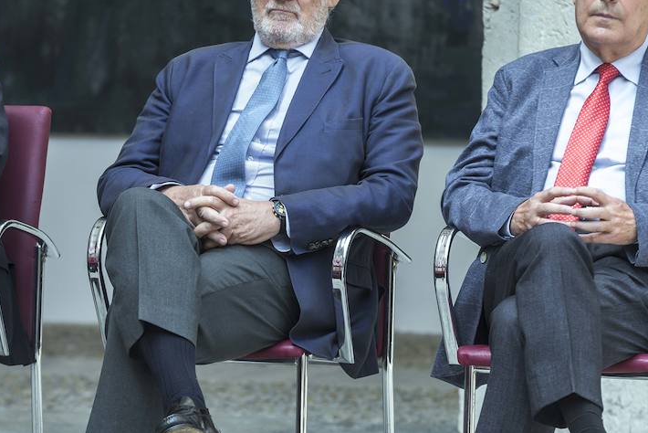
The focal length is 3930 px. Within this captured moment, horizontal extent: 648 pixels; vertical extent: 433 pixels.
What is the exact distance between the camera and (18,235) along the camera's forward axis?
331 inches

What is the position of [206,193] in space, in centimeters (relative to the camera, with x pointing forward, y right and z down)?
(786, -23, -5)

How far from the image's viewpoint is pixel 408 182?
806cm

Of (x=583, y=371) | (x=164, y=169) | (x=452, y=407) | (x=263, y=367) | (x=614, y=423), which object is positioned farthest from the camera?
(x=263, y=367)

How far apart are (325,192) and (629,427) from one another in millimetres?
2356

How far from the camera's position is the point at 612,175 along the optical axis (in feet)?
25.5

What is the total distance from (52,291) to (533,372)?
9.47 m

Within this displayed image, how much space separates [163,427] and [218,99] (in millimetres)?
1343

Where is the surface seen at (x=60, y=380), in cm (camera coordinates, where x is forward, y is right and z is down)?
(1368, -92, 57)

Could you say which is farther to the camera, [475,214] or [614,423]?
[614,423]

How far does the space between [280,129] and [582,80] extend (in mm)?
663

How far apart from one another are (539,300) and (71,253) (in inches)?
366

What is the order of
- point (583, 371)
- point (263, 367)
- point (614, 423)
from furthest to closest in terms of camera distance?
1. point (263, 367)
2. point (614, 423)
3. point (583, 371)

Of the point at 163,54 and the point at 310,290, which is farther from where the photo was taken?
the point at 163,54

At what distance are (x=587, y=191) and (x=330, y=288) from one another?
2.09 feet

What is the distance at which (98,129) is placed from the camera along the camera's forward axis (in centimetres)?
1613

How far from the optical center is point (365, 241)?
7953mm

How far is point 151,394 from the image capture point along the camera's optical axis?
751 centimetres

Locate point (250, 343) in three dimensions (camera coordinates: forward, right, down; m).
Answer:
(7.72, -0.14, 0.25)

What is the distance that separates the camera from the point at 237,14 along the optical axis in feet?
51.5

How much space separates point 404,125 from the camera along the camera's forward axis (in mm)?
8178

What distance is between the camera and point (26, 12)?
53.4 feet

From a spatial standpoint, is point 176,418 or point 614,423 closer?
point 176,418
